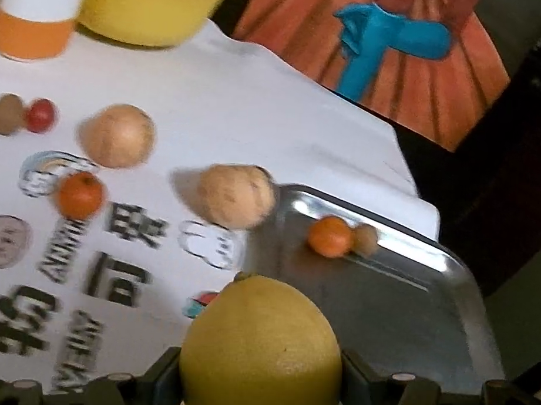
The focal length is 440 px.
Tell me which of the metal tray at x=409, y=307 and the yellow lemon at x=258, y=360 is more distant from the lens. The metal tray
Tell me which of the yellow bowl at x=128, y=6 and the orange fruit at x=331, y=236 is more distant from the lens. The yellow bowl
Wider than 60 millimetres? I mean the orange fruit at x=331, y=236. No
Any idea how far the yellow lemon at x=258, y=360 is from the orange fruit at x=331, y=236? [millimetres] 204 millimetres
